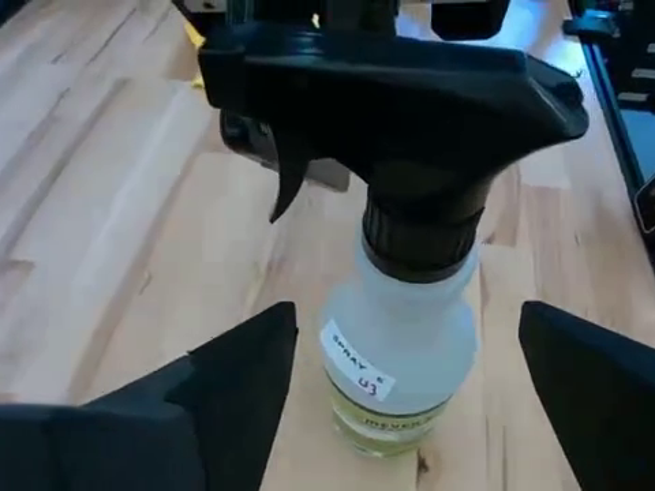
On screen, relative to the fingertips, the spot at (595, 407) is lower.
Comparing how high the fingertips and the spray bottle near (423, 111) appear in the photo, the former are lower.
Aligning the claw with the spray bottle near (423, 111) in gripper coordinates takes 0.005 metres to the right and 0.051 metres up.
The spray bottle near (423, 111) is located 0.052 metres from the end effector's fingertips.
